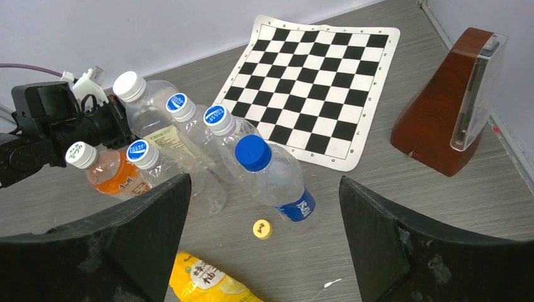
(1) How much lateral travel brings the tool tip in line with the yellow bottle @ column 201, row 284? Tell me briefly.
Solution: Maybe 9.1 centimetres left.
(2) lateral delta fingertips to the blue cap @ column 252, row 149
Tell me briefly.
Solution: Approximately 1.1 centimetres left.
(3) How long is a straight line from the fingertips to the wooden metronome @ column 436, row 133? Tell me briefly.
Solution: Estimated at 31.0 centimetres.
(4) In the direction the gripper is pointing, how far off is the yellow bottle @ column 201, row 284? Tell me briefly.
Solution: About 1.5 centimetres.
